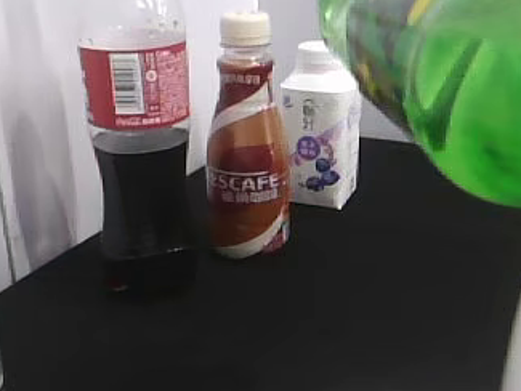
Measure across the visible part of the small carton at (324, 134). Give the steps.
Real size: about 13.5 cm
Opposite edges: (314, 40), (333, 208)
Apparent size = sqrt((333 - 314)^2 + (208 - 40)^2) = 169 px
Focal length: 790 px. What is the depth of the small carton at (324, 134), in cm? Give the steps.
Depth = focal length * real size / apparent size = 790 * 13.5 / 169 = 63.1 cm
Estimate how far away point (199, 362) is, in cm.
42.9
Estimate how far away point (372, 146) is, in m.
0.791
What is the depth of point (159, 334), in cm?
45.8
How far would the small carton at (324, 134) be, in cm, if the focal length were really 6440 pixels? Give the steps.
Depth = focal length * real size / apparent size = 6440 * 13.5 / 169 = 514.4 cm
